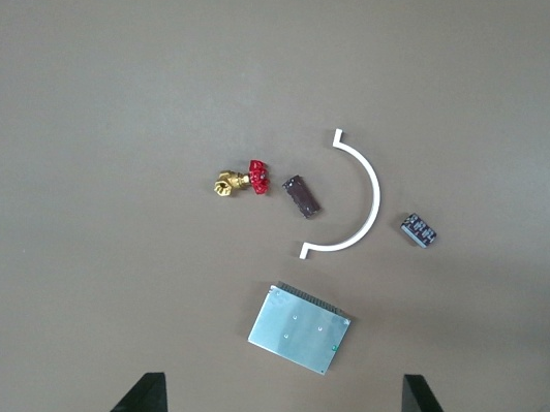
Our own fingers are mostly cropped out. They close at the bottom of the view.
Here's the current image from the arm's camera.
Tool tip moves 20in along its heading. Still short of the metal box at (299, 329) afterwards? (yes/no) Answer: no
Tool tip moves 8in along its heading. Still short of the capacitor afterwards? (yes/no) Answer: yes
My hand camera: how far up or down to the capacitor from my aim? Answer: up by 3.8in
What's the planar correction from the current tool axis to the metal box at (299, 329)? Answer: left by 0.2in, down by 4.1in
